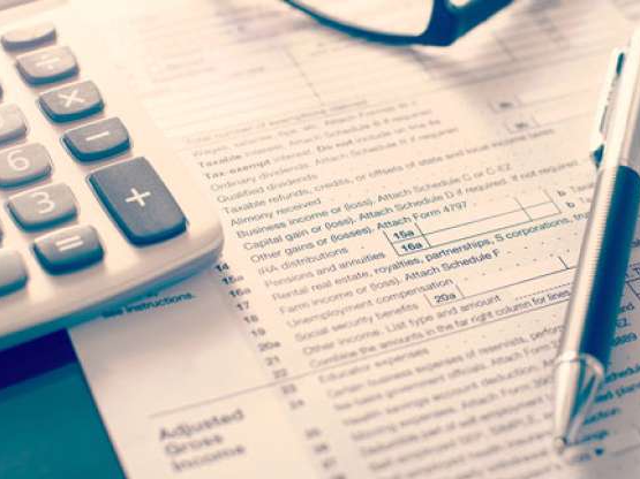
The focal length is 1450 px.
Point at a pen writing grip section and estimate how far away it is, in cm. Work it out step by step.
Location: (604, 263)
Opposite edges: (586, 350), (623, 166)
Apparent size = sqrt((623 - 586)**2 + (350 - 166)**2) = 188 px
Actual size ~ 4.5 cm
Depth = focal length * actual size / apparent size = 1450 * 4.5 / 188 = 34.7 cm
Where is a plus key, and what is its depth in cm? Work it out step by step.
Location: (138, 202)
Opposite edges: (103, 168), (173, 236)
Apparent size = sqrt((173 - 103)**2 + (236 - 168)**2) = 98 px
Actual size ~ 2.4 cm
Depth = focal length * actual size / apparent size = 1450 * 2.4 / 98 = 35.5 cm
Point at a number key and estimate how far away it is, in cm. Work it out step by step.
Location: (43, 206)
Opposite edges: (10, 213), (75, 200)
Apparent size = sqrt((75 - 10)**2 + (213 - 200)**2) = 66 px
Actual size ~ 1.6 cm
Depth = focal length * actual size / apparent size = 1450 * 1.6 / 66 = 35.2 cm
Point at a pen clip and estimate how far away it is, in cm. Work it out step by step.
Location: (605, 105)
Opposite edges: (593, 162), (619, 47)
Apparent size = sqrt((619 - 593)**2 + (162 - 47)**2) = 118 px
Actual size ~ 3.3 cm
Depth = focal length * actual size / apparent size = 1450 * 3.3 / 118 = 40.6 cm
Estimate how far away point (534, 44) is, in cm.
44.1
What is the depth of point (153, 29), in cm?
42.9
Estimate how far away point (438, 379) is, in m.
0.341
